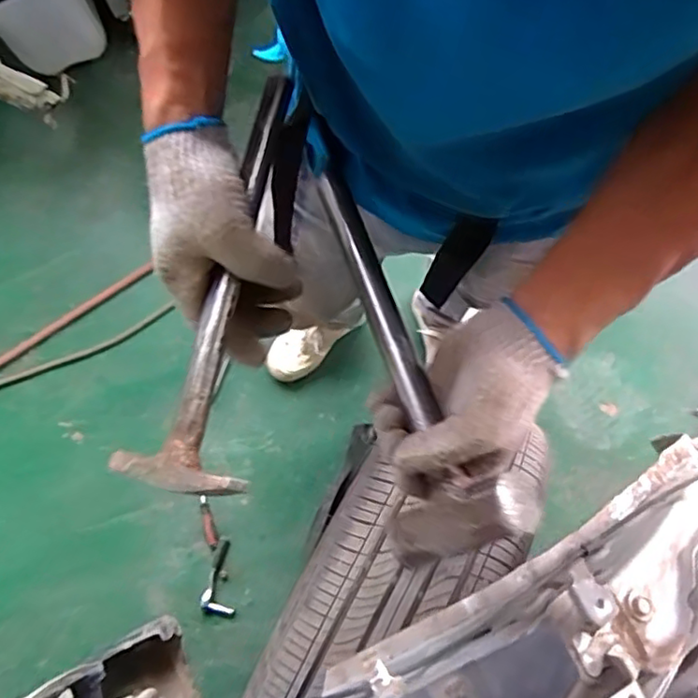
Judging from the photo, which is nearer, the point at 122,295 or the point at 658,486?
the point at 658,486

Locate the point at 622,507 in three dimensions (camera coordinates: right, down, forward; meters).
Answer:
(0.262, 0.152, 0.598)

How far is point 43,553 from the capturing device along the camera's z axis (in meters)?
1.29

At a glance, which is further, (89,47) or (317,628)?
(89,47)

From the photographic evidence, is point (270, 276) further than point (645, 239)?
Yes

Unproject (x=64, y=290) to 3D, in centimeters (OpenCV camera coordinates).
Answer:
(-66.2, -13.6, 145.3)

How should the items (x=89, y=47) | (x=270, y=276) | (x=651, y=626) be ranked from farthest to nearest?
(x=89, y=47) → (x=651, y=626) → (x=270, y=276)

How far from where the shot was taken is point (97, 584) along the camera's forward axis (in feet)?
4.20

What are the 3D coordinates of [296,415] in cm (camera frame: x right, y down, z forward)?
(-11.5, 14.5, 135.9)

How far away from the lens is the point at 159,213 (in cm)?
40.0

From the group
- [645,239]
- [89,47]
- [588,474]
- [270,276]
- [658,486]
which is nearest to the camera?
[645,239]

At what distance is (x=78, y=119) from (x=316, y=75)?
49.66 inches

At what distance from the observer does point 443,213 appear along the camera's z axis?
49.6 centimetres

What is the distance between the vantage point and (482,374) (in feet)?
1.31

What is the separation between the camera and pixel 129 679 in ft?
3.20

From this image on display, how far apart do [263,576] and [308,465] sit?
0.24m

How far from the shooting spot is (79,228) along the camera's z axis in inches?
58.50

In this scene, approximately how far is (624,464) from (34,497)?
123.6 cm

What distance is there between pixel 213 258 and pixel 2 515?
1192mm

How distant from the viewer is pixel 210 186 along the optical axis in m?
0.39

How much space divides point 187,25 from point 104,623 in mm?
1212

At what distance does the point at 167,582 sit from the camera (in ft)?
4.22

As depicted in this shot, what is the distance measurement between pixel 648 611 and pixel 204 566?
3.334ft
